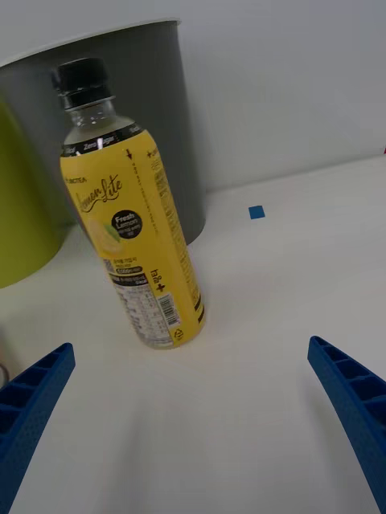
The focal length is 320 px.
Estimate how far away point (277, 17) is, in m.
0.40
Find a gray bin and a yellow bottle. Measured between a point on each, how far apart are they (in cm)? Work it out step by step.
Gray bin: at (146, 74), depth ≈ 28.8 cm
Yellow bottle: at (120, 185), depth ≈ 18.4 cm
Offset in the image plane ≈ 12.7 cm
Depth offset = 28.8 − 18.4 = 10.4 cm
Distance = √(offset in the image plane² + depth offset²) = √(12.7² + 10.4²) = 16.4 cm
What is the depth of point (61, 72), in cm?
17.0
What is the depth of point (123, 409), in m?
0.22
